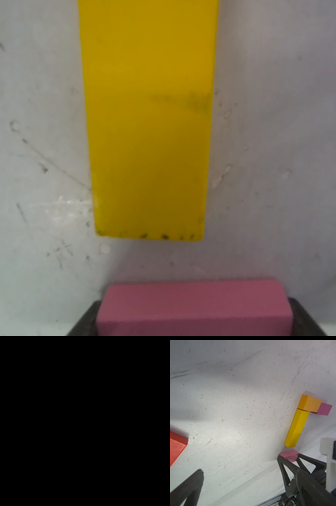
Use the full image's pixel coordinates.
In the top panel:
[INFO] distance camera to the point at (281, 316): 3 inches
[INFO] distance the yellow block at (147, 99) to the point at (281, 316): 3 inches
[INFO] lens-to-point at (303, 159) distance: 3 inches
